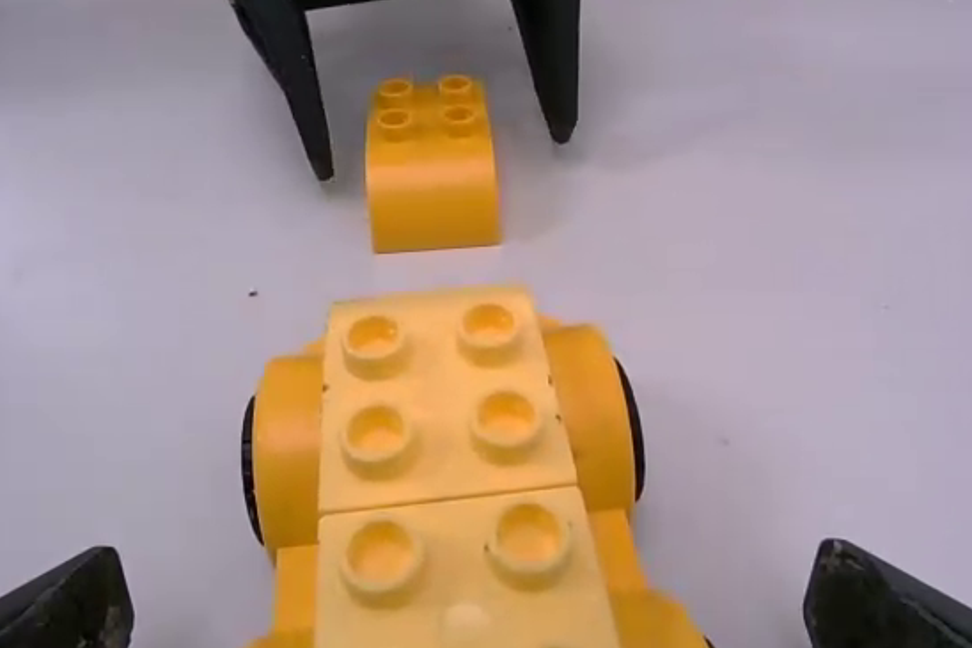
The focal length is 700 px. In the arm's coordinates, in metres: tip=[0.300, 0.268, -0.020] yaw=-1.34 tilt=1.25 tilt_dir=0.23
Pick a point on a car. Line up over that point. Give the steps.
Car: pixel (447, 482)
Going straight down, the gripper lands at: (470, 582)
Error right in the image: about -0.002 m
Error up in the image: about 0.004 m
Image right, in the arm's axes = (cos(yaw), sin(yaw)) = (cos(-1.34), sin(-1.34)) = (0.229, -0.973)
Image up, in the arm's axes = (-sin(yaw), cos(yaw)) = (0.973, 0.229)
Move = error right * image right + error up * image up = -0.002 * (0.229, -0.973) + 0.004 * (0.973, 0.229) = (0.003, 0.003) m
New position = tip + move = (0.300, 0.268) + (0.003, 0.003) = (0.303, 0.271) m
Distance to move = sqrt(0.003^2 + 0.003^2) = 0.004 m
Lined up to begin with (within 0.02 m)? 0.004 < 0.02, so yes
